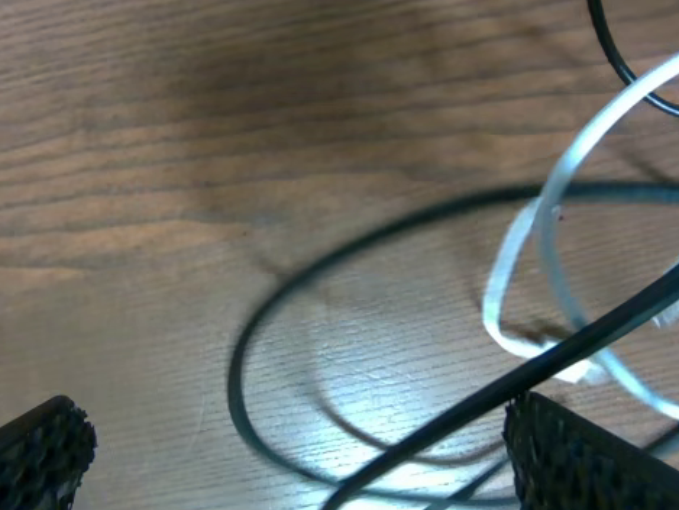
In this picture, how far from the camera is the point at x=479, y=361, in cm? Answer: 23.7 cm
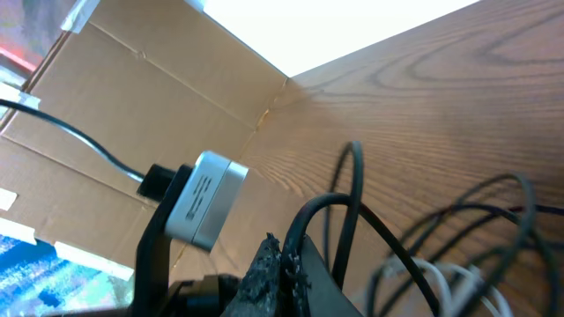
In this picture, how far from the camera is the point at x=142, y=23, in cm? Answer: 82.1 cm
